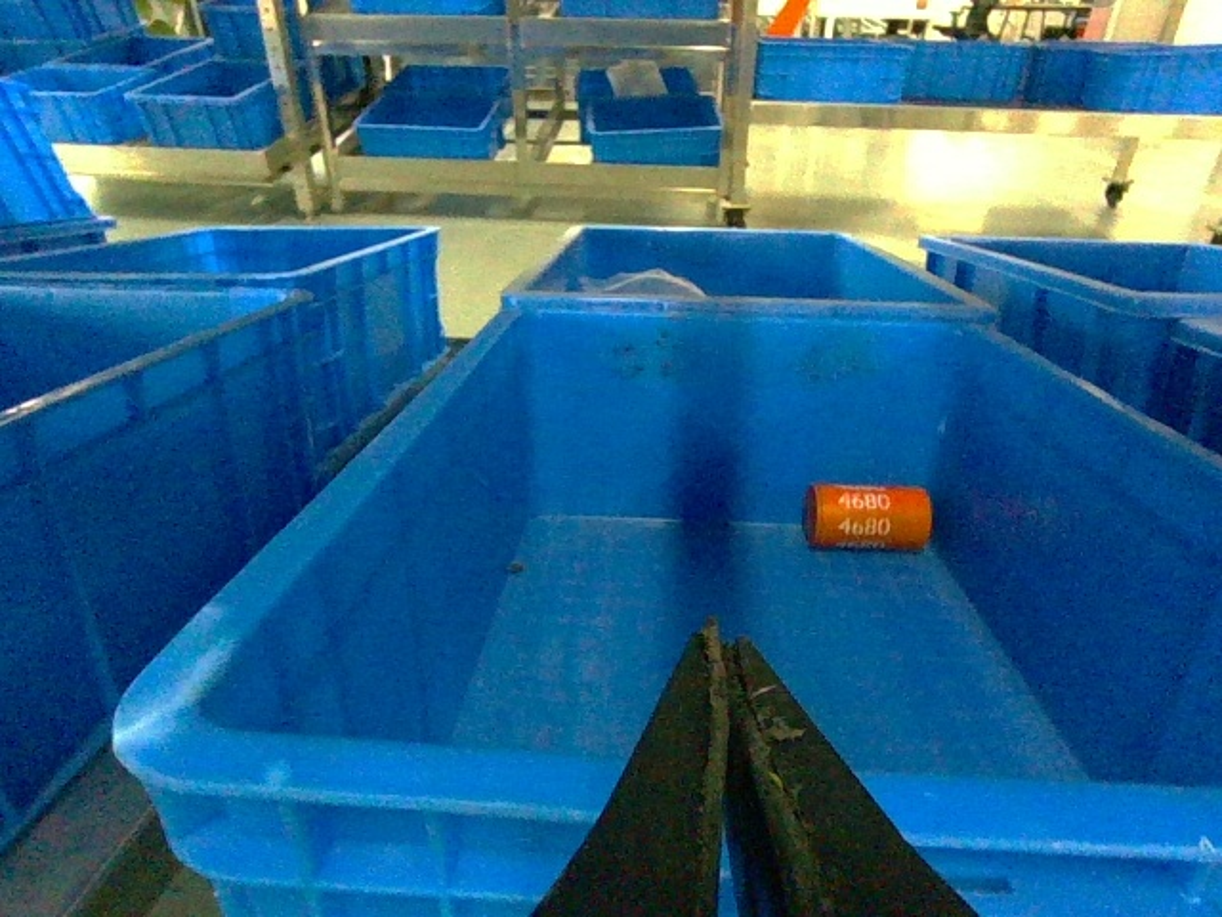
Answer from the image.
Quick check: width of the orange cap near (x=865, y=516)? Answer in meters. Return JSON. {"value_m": 0.043}
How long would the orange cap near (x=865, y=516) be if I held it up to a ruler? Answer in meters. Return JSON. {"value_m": 0.084}
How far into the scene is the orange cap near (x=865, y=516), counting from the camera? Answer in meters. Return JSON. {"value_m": 0.518}
